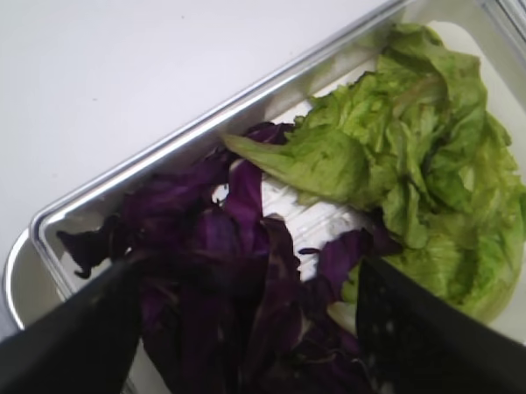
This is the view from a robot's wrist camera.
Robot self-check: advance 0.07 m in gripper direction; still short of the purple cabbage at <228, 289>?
no
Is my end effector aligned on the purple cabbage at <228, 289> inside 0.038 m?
yes
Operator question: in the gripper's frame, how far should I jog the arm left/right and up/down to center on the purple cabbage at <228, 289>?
0.007 m to the left; 0.022 m down
